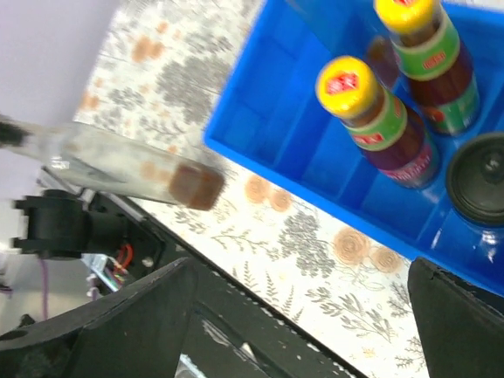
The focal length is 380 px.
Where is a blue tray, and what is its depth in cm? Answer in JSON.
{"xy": [272, 130], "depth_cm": 47.0}
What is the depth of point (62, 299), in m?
0.652
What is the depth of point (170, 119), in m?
0.575
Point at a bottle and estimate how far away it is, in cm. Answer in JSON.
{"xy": [385, 127], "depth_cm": 24.2}
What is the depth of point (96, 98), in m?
0.683
